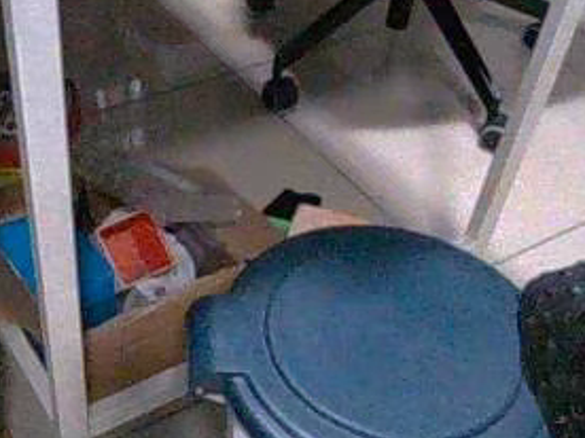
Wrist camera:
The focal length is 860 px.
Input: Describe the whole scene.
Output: A round blue lid fills much of the foreground, with an open cardboard box of mixed items to its left. Pale frame legs stand on both sides, and the black wheeled base of a chair is visible at the back. The floor is covered in light tiles.
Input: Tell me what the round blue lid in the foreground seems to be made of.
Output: Plastic
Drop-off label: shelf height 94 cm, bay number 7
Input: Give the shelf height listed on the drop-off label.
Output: 94 cm
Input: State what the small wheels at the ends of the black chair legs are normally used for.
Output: They let the chair roll across the floor.
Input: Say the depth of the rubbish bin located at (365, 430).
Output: 58.9 centimeters
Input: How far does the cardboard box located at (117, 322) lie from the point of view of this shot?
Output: 85.6 centimeters
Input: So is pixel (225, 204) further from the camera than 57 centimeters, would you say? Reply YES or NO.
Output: YES
